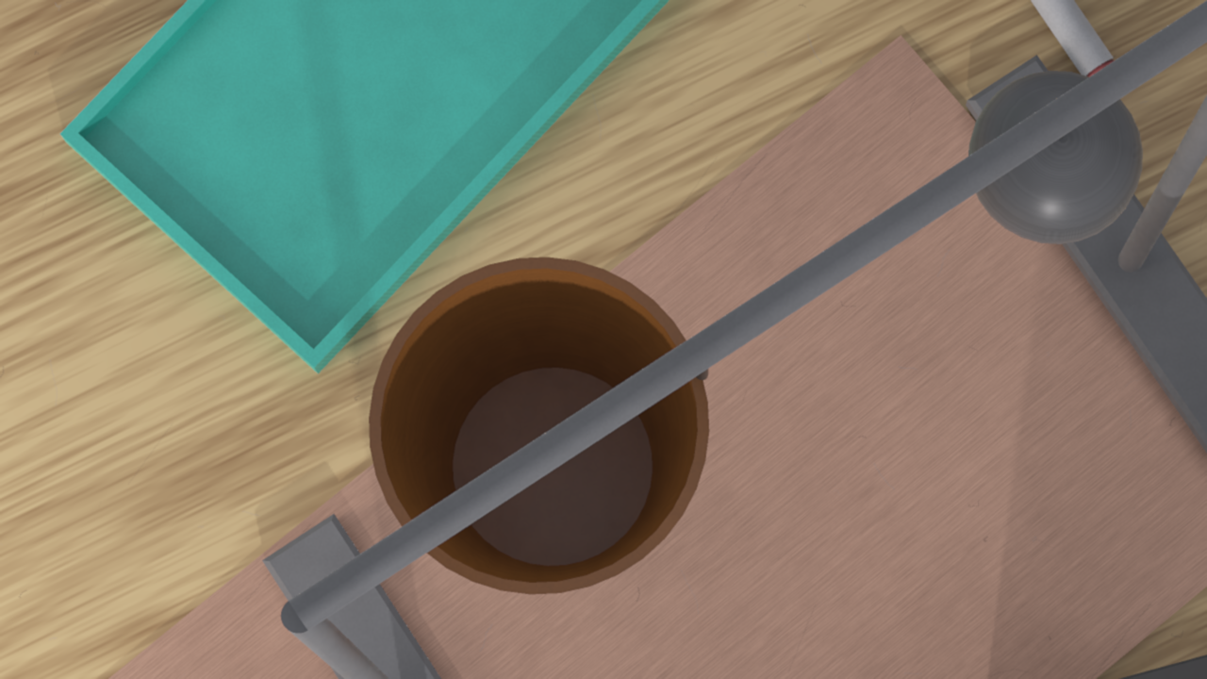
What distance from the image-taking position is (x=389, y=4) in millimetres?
1413

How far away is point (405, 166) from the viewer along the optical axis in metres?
1.403

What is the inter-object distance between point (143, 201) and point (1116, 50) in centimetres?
35.2

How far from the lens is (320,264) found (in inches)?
55.04

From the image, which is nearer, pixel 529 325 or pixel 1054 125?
pixel 1054 125

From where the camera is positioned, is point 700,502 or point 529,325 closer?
point 529,325

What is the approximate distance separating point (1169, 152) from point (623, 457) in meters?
0.390

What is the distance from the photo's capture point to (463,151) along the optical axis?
1403 mm

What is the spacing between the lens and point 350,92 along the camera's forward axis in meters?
1.408

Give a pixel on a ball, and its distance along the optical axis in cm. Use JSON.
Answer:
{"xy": [1065, 170], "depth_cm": 100.1}

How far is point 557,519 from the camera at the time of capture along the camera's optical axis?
3.528 feet

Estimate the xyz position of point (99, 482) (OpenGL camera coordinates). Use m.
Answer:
(-0.179, -0.051, -1.390)

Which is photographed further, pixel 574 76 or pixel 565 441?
pixel 574 76

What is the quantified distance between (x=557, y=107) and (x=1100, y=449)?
0.228m

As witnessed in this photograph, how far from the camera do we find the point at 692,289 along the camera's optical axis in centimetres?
139.3

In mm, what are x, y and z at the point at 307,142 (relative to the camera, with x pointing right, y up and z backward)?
(-106, 71, -1405)

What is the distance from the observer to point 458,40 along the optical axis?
4.626 feet

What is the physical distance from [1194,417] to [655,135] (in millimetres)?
216
